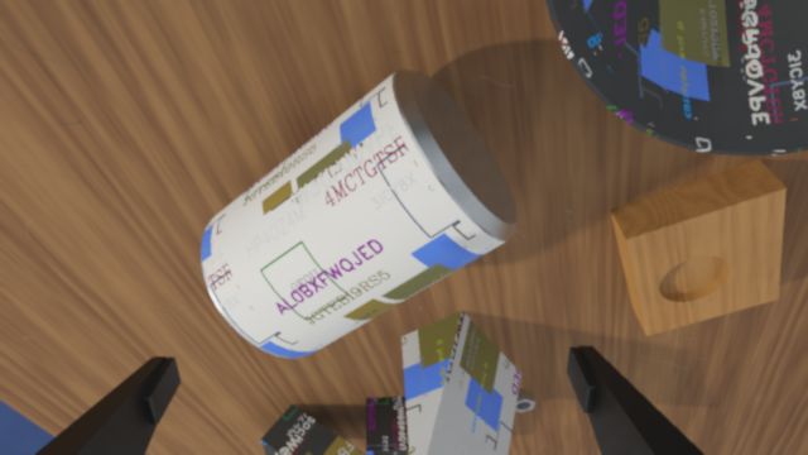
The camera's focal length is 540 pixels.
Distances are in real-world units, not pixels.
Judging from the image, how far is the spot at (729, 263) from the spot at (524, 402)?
approx. 179 millimeters
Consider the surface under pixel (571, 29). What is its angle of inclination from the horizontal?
approx. 60°
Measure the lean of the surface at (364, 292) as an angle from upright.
approx. 85°
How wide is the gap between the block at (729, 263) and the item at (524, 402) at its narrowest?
approx. 103 millimeters
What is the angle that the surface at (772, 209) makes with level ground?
approx. 0°
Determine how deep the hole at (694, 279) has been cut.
approx. 6 millimeters
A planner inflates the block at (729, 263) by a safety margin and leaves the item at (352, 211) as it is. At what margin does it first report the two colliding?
approx. 73 millimeters
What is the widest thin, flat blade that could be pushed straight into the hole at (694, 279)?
approx. 36 millimeters
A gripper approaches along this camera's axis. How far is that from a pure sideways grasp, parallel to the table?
approx. 48°
